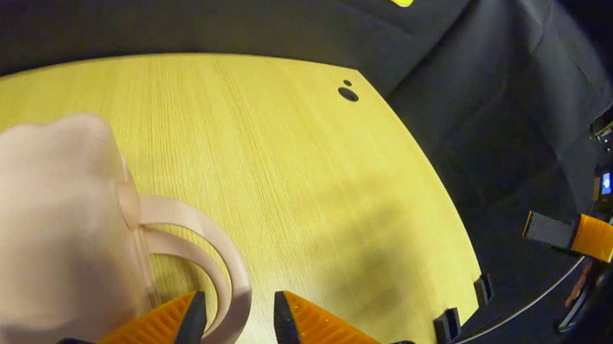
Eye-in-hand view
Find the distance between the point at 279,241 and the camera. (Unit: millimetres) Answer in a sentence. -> The point at 279,241 sits 327 millimetres from the camera.
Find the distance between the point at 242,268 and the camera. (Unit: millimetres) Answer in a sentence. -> The point at 242,268 sits 173 millimetres from the camera.
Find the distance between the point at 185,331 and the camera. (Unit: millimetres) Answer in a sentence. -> The point at 185,331 sits 84 millimetres from the camera.
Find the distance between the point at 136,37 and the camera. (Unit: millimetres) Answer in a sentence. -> The point at 136,37 sits 340 millimetres from the camera.
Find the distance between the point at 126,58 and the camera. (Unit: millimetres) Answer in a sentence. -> The point at 126,58 sits 372 millimetres from the camera.
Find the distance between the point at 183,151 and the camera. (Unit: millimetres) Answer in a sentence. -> The point at 183,151 sits 337 millimetres from the camera.
